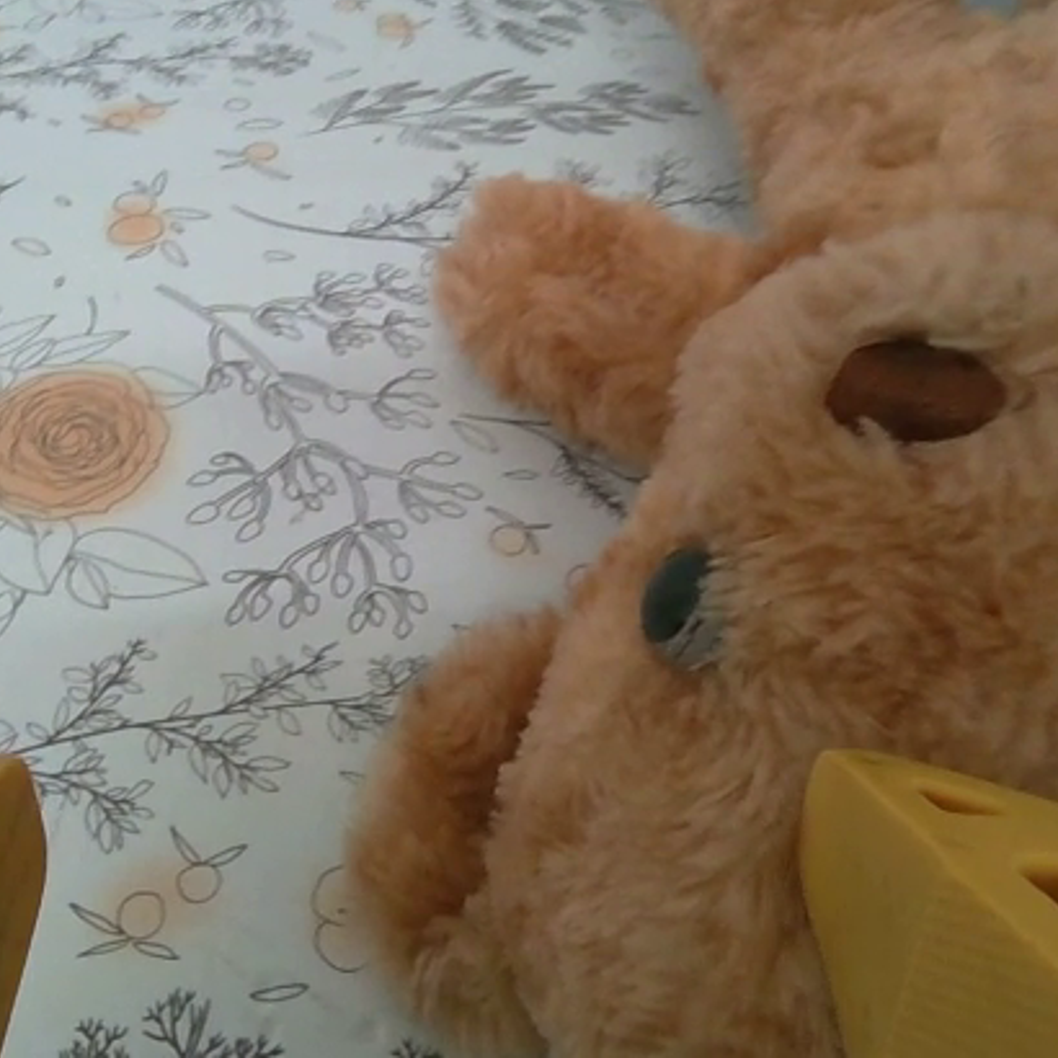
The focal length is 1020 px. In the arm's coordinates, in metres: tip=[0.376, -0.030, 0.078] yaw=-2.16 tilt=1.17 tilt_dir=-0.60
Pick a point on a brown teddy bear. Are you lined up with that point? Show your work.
Brown teddy bear: at (878, 545)
Where the gripper would land if lowered vertically: (407, 954)
Error right in the image ≈ 0.046 m
Error up in the image ≈ 0.023 m
Image right, in the arm's axes = (cos(yaw), sin(yaw)) = (cos(-2.16), sin(-2.16)) = (-0.556, -0.831)
Image up, in the arm's axes = (-sin(yaw), cos(yaw)) = (0.831, -0.556)
Move = error right · image right + error up · image up = 0.046 · (-0.556, -0.831) + 0.023 · (0.831, -0.556) = (-0.006, -0.051) m
Target = tip + move = (0.376, -0.030) + (-0.006, -0.051) = (0.370, -0.081) m
Length of the move = √((-0.006)² + (-0.051)²) = 0.051 m
Lined up (within 0.02 m)? 0.051 ≥ 0.02, so no
